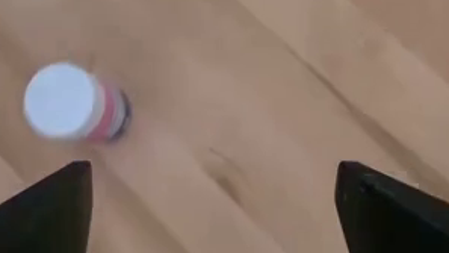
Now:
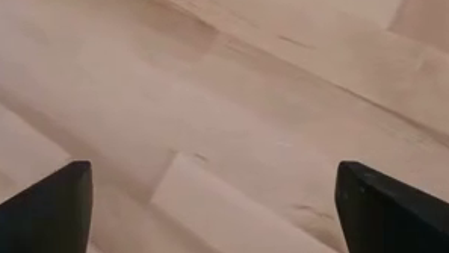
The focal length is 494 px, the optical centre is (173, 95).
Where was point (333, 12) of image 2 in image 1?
out of view
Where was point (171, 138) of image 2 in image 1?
[96, 47]
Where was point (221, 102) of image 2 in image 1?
[158, 23]
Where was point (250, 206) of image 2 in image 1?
[160, 136]
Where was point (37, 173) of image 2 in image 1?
out of view
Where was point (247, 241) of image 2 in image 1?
[148, 169]
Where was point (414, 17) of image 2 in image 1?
out of view
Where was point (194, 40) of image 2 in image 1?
out of view
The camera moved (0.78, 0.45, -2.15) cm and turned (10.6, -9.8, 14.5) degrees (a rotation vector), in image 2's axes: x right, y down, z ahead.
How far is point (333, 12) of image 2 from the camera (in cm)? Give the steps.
Match in image 1: out of view, so can't triangulate
Depth by eye: about 33.4 cm
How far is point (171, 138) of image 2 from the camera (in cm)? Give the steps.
Match in image 1: (96, 47)
Lens distortion: small
Without the rotation = (96, 47) rotated by (-10.6, 9.8, -14.5) degrees = (182, 148)
Parallax in x = 182 - 171 = 11 px
Pixels from centre = 182 - 173 = 9 px
Depth = (focal length * move right - pixels from centre * move ahead) / parallax = (494 * 0.78 - 9 * (-2.15)) / 11 = (385.32 - (-19.35)) / 11 = 404.67 / 11 = 36.8 cm
